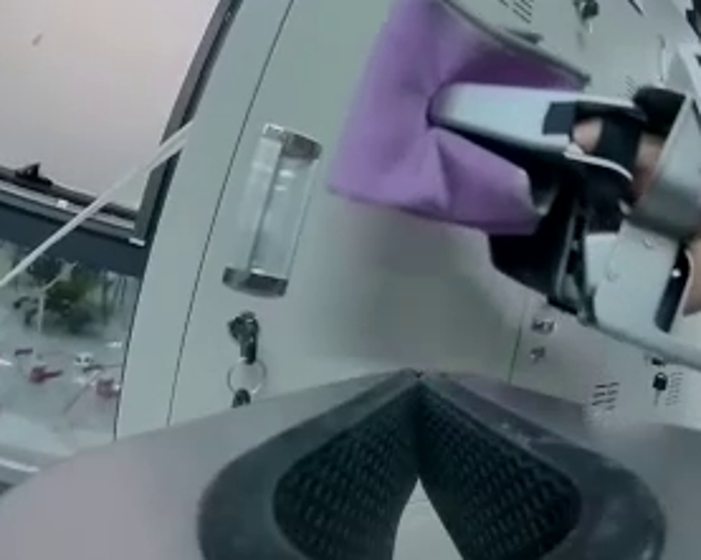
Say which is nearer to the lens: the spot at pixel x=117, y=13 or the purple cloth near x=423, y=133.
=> the purple cloth near x=423, y=133
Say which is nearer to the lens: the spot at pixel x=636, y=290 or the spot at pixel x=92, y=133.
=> the spot at pixel x=636, y=290
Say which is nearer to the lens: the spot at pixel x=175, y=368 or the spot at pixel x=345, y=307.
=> the spot at pixel x=175, y=368
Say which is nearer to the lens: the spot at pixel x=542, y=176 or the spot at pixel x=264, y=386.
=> the spot at pixel x=542, y=176
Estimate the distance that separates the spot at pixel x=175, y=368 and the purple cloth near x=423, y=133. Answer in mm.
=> 201 millimetres
